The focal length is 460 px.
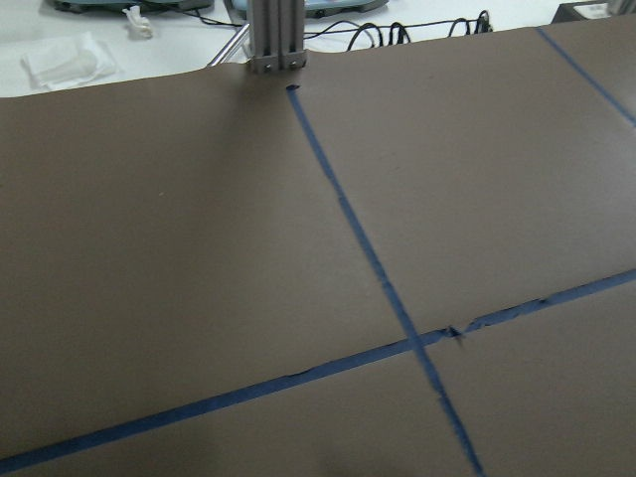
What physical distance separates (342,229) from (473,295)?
133 millimetres

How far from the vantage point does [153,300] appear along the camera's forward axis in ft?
1.265

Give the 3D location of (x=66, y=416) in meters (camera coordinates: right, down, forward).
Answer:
(-0.180, 0.126, 0.329)

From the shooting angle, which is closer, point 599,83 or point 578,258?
point 578,258

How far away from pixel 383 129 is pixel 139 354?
13.59 inches

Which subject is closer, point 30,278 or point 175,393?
point 175,393

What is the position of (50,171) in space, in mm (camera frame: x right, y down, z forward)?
(-266, -69, 458)

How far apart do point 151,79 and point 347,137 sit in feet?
0.800

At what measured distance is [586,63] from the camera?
634 millimetres

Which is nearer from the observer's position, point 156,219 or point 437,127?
point 156,219

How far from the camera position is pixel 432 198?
1.549ft

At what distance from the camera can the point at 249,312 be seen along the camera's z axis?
1.265 feet

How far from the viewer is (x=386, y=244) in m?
0.435

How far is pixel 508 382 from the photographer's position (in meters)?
0.366

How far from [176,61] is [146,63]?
46 mm

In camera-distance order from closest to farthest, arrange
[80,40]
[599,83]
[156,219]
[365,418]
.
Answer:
1. [365,418]
2. [156,219]
3. [599,83]
4. [80,40]

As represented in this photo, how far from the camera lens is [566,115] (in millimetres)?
565

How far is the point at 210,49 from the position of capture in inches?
29.98

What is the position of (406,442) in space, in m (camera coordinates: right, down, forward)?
(0.064, 0.146, 0.335)

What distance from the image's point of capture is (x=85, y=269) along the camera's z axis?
0.398 metres

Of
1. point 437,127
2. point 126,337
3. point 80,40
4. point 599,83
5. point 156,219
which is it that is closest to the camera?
point 126,337

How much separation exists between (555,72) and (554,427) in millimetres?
475

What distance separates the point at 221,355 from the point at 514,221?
31.0cm
